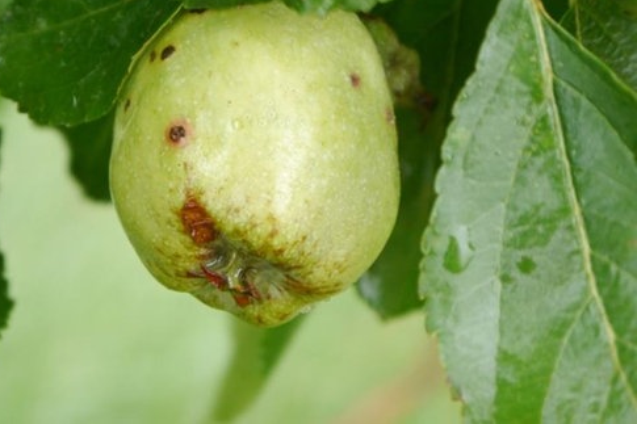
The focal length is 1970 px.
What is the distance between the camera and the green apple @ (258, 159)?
Estimated at 32.5 cm.

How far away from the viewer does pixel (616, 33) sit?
35.3 cm from the camera.

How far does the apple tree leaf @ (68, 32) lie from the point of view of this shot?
The camera is 35.8 cm from the apple tree leaf @ (68, 32).

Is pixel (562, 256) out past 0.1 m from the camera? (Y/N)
Y.

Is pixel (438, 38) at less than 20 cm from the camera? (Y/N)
N.

